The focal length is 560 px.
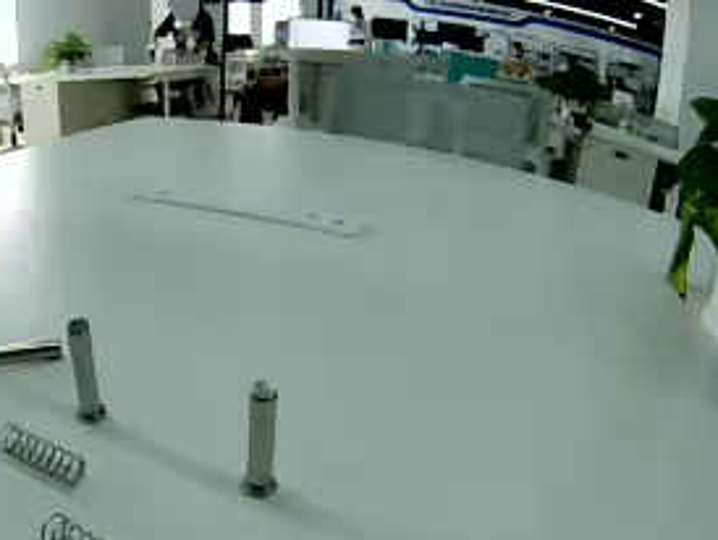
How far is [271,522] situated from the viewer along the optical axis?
22.7 cm

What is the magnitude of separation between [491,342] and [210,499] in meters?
0.252

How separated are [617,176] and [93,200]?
286.0 centimetres

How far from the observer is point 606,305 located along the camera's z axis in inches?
20.51

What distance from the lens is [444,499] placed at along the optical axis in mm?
257

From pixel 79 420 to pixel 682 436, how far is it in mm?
393

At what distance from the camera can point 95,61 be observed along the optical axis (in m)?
4.153

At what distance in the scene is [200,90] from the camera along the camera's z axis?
4153 mm

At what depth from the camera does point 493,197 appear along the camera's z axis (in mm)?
841

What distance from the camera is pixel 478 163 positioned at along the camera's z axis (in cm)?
109.9

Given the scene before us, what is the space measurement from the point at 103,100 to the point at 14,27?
1.523 metres

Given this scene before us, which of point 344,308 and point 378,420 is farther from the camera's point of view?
point 344,308

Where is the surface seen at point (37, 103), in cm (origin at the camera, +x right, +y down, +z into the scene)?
(-219.3, -128.4, 338.2)

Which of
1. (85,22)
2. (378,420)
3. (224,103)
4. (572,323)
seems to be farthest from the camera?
(85,22)

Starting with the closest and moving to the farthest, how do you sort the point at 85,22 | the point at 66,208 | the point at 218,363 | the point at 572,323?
1. the point at 218,363
2. the point at 572,323
3. the point at 66,208
4. the point at 85,22

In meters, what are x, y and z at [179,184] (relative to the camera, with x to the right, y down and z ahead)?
(-0.237, -0.119, 0.720)

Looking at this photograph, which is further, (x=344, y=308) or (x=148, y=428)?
(x=344, y=308)

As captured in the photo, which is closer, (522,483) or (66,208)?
(522,483)

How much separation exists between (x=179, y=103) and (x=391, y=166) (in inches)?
144.58

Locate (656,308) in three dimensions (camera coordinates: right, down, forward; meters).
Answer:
(0.324, 0.027, 0.540)

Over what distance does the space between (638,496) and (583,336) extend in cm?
18.7

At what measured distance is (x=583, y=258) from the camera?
2.106 ft

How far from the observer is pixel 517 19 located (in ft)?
18.829
